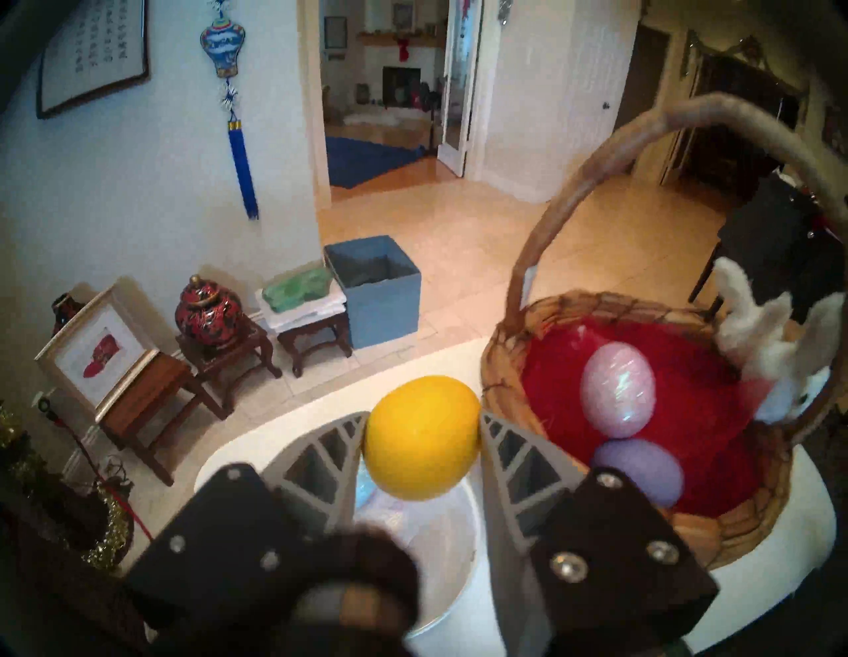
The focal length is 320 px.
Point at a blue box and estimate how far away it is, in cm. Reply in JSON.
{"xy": [381, 294], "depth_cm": 127.9}
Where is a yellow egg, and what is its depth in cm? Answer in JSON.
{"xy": [421, 435], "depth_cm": 10.0}
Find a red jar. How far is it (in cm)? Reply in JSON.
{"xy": [208, 311], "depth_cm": 93.7}
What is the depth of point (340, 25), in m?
4.456
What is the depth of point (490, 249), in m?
2.205
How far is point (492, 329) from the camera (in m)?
1.579
